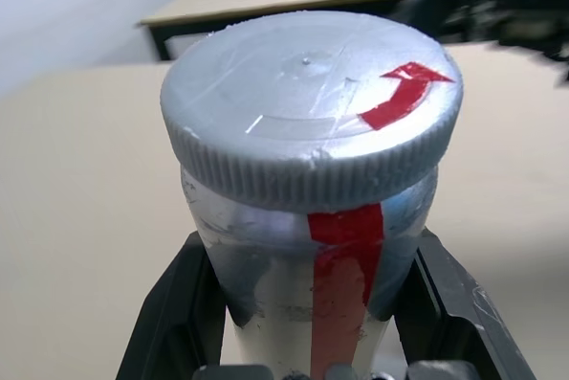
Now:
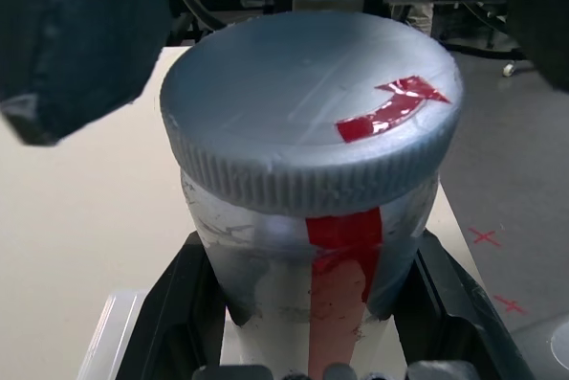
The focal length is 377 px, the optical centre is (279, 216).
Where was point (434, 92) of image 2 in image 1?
moved
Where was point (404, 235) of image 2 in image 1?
on the gripper
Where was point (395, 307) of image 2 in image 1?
on the gripper
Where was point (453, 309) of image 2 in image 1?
on the gripper
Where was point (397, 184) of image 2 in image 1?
on the gripper
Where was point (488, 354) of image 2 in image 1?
on the gripper
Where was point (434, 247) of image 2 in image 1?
on the gripper
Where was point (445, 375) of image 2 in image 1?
on the gripper
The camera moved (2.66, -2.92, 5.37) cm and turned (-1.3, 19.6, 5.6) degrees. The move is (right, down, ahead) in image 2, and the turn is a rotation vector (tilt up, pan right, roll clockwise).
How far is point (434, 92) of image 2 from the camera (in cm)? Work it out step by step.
Same point in image 1: it moved, so can't triangulate
Estimated depth ≈ 6.7 cm
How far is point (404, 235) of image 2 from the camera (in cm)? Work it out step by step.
Same point in image 1: it moves with the camera, so can't triangulate
Estimated depth ≈ 7.8 cm
